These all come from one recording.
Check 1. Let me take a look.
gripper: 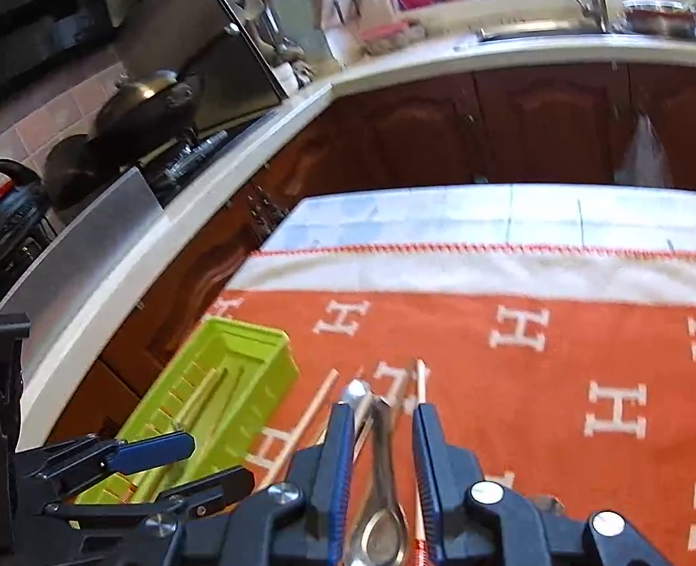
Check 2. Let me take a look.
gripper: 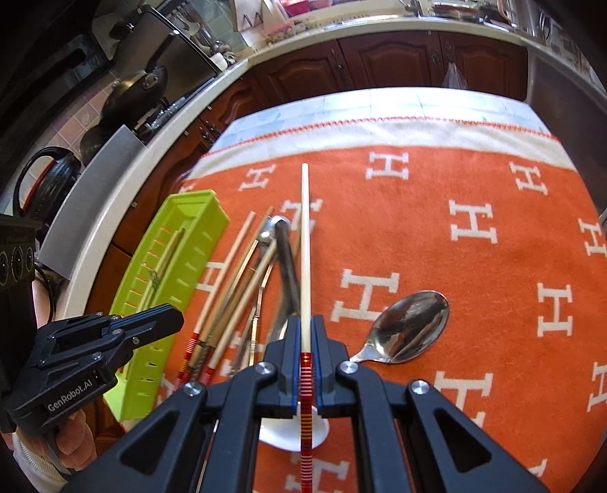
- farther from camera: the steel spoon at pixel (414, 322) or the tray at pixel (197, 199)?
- Of the two, the steel spoon at pixel (414, 322) and the tray at pixel (197, 199), the farther is the tray.
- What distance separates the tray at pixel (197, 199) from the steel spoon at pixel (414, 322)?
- Going straight from the tray at pixel (197, 199) to the steel spoon at pixel (414, 322) covers 27.7 centimetres.
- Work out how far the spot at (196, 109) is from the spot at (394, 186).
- The estimated distance from the spot at (394, 186) to the spot at (196, 109) is 55.9 centimetres.
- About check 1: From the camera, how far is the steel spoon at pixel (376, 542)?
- The distance between the lens and the steel spoon at pixel (376, 542) is 22.1 centimetres.
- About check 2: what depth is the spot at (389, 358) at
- The camera's distance to the spot at (389, 358) comes out to 13.6 centimetres.
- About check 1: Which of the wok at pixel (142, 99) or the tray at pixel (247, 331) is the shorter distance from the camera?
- Of the wok at pixel (142, 99) and the tray at pixel (247, 331), the lower depth value goes to the tray.
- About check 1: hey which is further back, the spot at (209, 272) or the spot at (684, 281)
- Between the spot at (209, 272) and the spot at (684, 281), the object deeper in the scene is the spot at (209, 272).
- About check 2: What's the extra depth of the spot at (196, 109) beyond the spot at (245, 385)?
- The depth gap between the spot at (245, 385) and the farther spot at (196, 109) is 39.9 centimetres.
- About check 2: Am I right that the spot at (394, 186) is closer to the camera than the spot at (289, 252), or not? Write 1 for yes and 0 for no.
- 0
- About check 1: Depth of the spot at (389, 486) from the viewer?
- In camera coordinates, the spot at (389, 486) has a depth of 24.0 centimetres.
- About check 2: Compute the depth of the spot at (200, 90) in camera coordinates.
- Along the camera's viewing axis, the spot at (200, 90) is 53.6 centimetres out.
